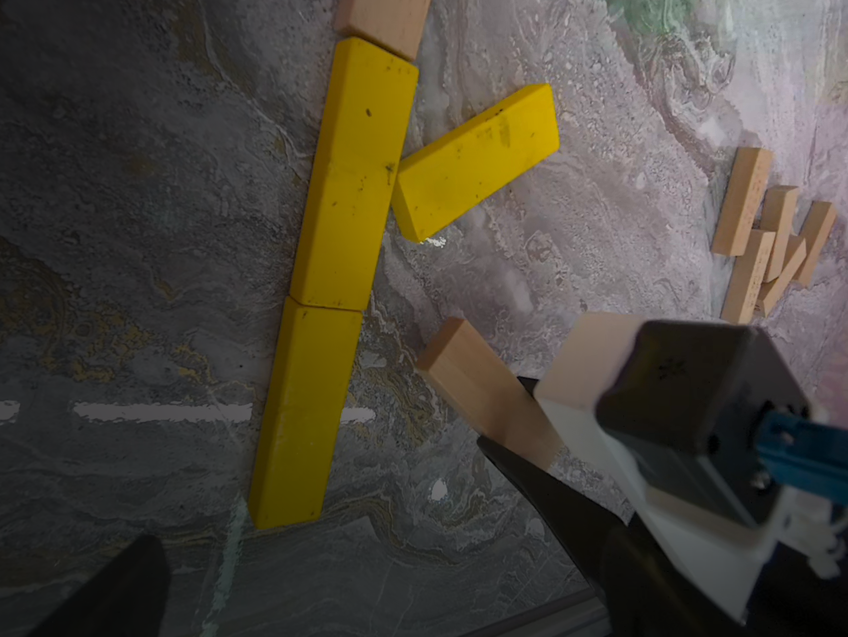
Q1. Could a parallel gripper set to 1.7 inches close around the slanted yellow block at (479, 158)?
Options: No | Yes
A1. Yes

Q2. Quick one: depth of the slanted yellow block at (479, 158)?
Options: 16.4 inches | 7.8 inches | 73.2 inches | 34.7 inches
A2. 7.8 inches

